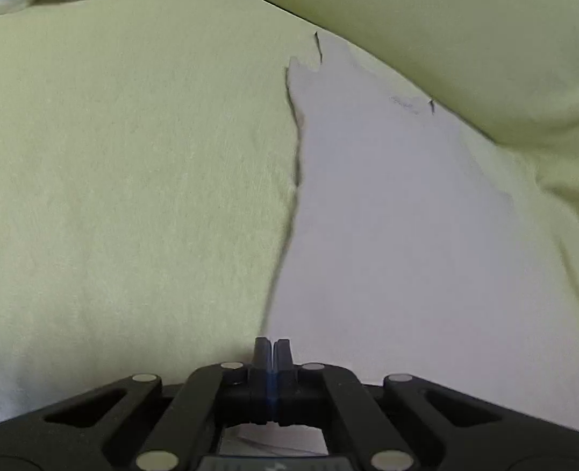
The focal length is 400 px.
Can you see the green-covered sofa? yes
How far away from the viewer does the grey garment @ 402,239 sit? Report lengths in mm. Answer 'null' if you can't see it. 308mm
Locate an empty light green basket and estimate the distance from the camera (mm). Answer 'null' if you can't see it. null
